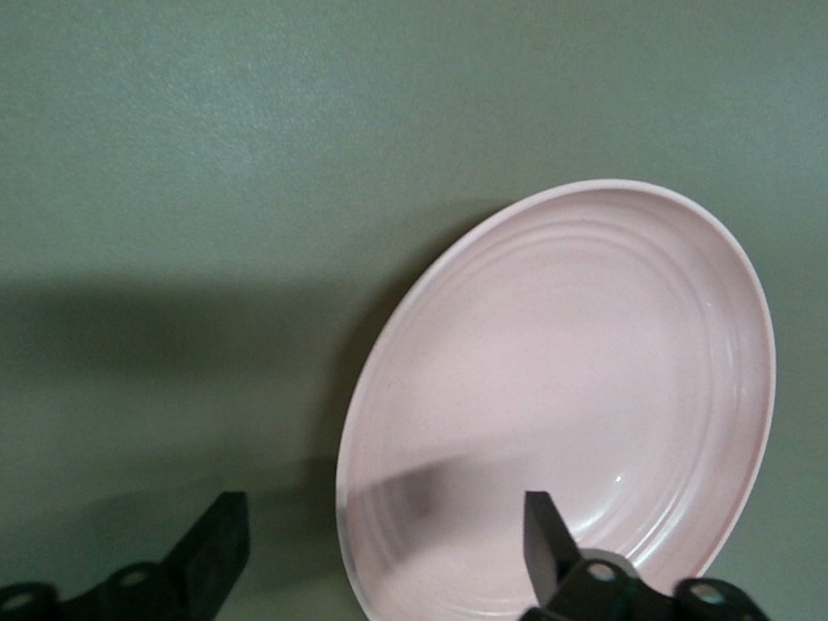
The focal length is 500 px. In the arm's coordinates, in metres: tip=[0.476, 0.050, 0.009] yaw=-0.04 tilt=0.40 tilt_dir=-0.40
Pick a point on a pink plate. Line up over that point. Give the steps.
Pink plate: at (578, 356)
Spot straight below the gripper: (379, 493)
Error right in the image ≈ 0.088 m
Error up in the image ≈ 0.035 m
Image right, in the arm's axes = (cos(yaw), sin(yaw)) = (cos(-0.04), sin(-0.04)) = (0.999, -0.040)
Image up, in the arm's axes = (-sin(yaw), cos(yaw)) = (0.040, 0.999)
Move = error right · image right + error up · image up = 0.088 · (0.999, -0.040) + 0.035 · (0.040, 0.999) = (0.089, 0.031) m
New position = tip + move = (0.476, 0.050) + (0.089, 0.031) = (0.565, 0.081) m
Length of the move = √(0.089² + 0.031²) = 0.094 m
Lined up before moving (within 0.02 m)? 0.094 ≥ 0.02, so no
